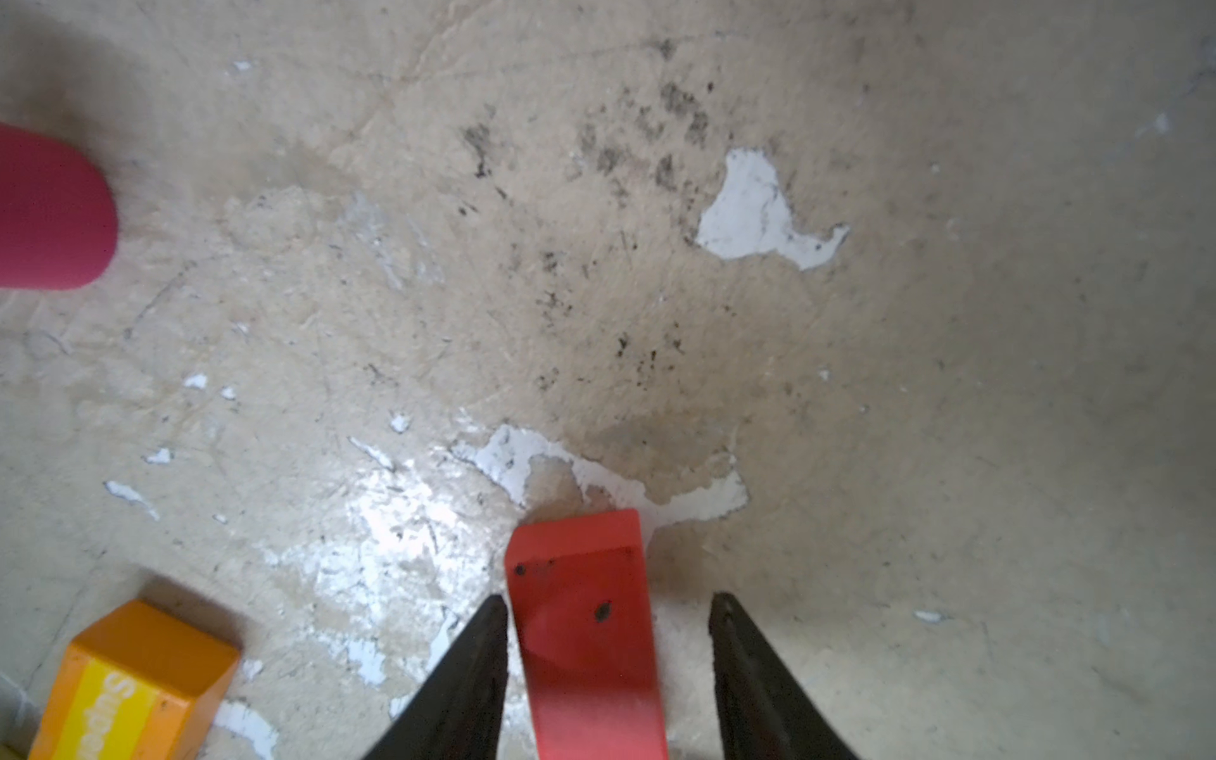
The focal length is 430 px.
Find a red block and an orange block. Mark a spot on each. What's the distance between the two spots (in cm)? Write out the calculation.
Red block: at (576, 563), depth ≈ 8.7 cm
Orange block: at (145, 671), depth ≈ 9.4 cm
Gap in the image plane ≈ 9.8 cm
Depth gap = 9.4 - 8.7 = 0.7 cm
Straight-line distance = √(gap in the image plane² + depth gap²) = √(9.8² + 0.7²) = 9.8 cm
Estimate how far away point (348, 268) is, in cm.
9.3
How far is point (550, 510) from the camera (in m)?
0.10
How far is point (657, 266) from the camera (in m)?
0.09
